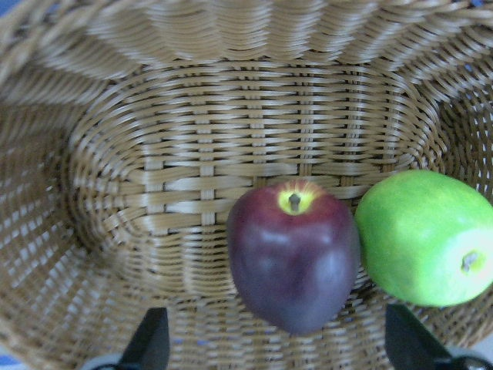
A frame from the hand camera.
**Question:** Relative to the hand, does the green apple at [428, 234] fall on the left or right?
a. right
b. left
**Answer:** a

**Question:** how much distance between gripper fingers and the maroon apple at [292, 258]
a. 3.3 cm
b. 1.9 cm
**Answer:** a

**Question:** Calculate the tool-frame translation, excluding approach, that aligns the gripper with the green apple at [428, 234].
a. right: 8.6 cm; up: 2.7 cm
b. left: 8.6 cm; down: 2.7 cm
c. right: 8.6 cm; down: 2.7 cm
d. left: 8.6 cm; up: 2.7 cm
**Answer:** a

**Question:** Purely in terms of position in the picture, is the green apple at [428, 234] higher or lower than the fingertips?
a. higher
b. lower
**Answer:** a

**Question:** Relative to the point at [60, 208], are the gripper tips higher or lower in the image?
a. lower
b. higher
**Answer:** a

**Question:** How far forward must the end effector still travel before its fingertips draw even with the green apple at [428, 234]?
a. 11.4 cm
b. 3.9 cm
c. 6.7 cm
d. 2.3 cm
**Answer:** b

